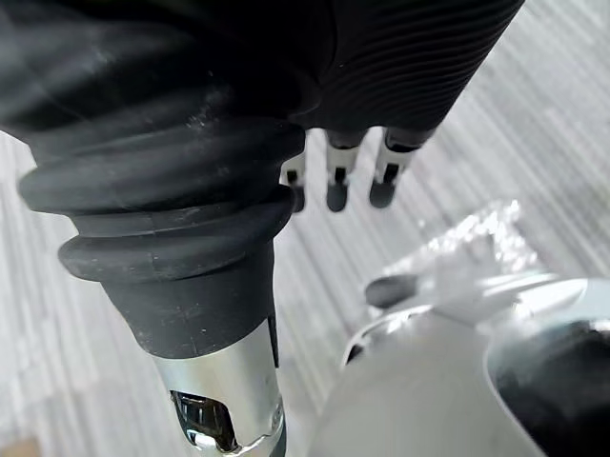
How far back from the lens is point column 294, row 171?
(1) 29.9 cm
(2) 8.7 cm
(3) 13.2 cm
(4) 19.8 cm
(3)
How far back from the lens is point column 66, row 443?
(1) 72.5 cm
(2) 110.3 cm
(1)
How far back from the lens is point column 538, row 142?
(1) 35.9 cm
(2) 54.5 cm
(2)
